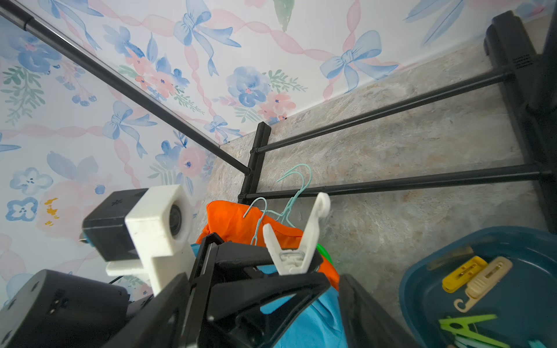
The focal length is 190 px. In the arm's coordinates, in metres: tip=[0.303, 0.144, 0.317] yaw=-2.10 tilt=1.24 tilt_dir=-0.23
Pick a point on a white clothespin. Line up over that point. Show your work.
White clothespin: pixel (291, 261)
Spot straight below the gripper: (315, 297)
Error right in the image ≈ -0.008 m
Error up in the image ≈ 0.020 m
Image right, in the arm's axes = (cos(yaw), sin(yaw)) = (cos(-2.10), sin(-2.10)) = (-0.505, -0.863)
Image up, in the arm's axes = (-sin(yaw), cos(yaw)) = (0.863, -0.505)
Move = error right × image right + error up × image up = -0.008 × (-0.505, -0.863) + 0.020 × (0.863, -0.505) = (0.021, -0.003) m
Target = tip + move = (0.303, 0.144) + (0.021, -0.003) = (0.324, 0.141) m
Distance to move = √(0.021² + (-0.003)²) = 0.021 m
Lined up to begin with (within 0.02 m)? 0.021 ≥ 0.02, so no
